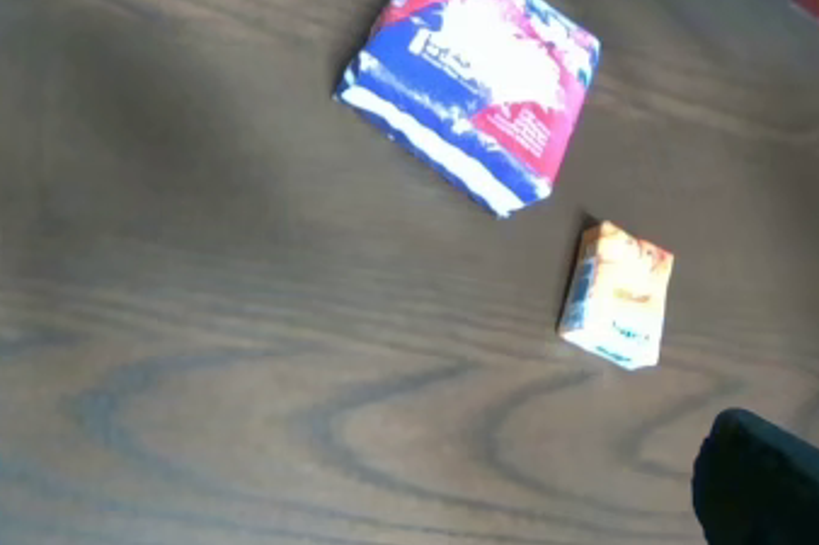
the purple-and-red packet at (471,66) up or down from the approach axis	down
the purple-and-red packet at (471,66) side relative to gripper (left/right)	right
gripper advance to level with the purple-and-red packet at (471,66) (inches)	14.7
